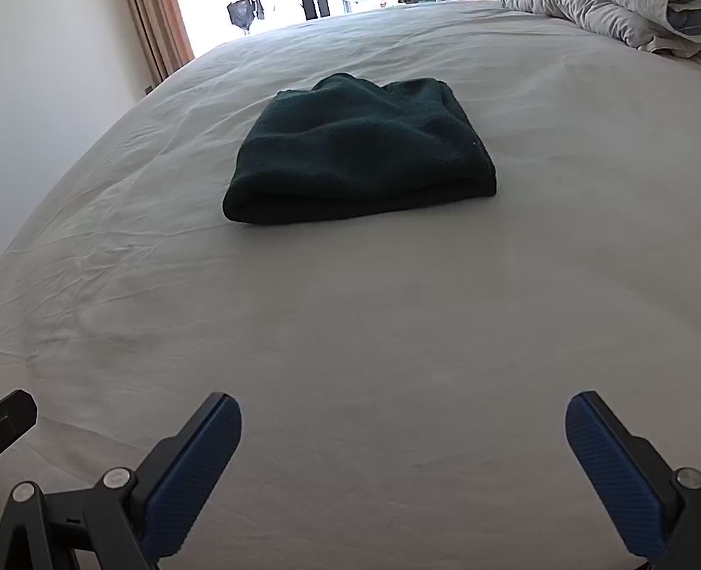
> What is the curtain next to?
The curtain is next to the bright opening at the back, beside the white wall.
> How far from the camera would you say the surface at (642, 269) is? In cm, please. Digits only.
24.4
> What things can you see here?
Dark green fabric item, bed sheet, gripper fingers, curtain, wall, rumpled bedding
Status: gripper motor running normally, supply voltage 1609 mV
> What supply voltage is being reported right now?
The reported supply voltage is 1609 mV.
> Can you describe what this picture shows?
A dark green piece of fabric lies on a bed with a pale sheet, with a gripper's blue-padded fingers in the foreground and a bright window area behind.
